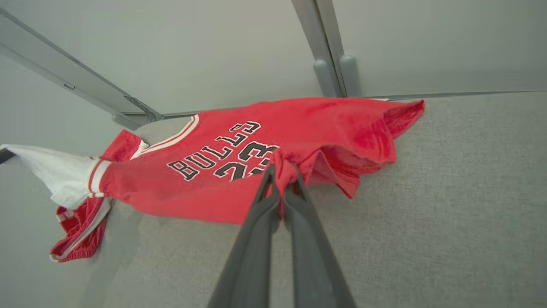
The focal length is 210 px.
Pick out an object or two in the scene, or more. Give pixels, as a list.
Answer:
- garment (205, 188)

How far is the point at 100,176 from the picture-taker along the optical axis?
25.4 cm

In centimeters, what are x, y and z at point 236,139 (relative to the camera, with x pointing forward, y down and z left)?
(36.0, -2.3, 6.2)

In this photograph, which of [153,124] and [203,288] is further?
[153,124]

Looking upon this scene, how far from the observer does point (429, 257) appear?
7.28 inches

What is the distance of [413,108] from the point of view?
258 mm

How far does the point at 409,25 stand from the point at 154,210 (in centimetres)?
53.4

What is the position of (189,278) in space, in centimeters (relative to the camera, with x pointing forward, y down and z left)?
(28.3, 17.1, 11.4)

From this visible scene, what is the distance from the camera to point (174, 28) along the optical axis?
1.901 ft

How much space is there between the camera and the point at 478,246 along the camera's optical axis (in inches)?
6.83

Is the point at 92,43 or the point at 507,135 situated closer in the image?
the point at 507,135

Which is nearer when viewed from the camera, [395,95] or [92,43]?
[395,95]

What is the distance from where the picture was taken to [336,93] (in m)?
0.63

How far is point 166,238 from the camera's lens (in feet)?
1.09

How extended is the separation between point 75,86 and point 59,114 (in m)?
0.14

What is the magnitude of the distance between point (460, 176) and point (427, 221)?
0.06 metres

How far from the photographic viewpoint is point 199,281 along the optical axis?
0.27m
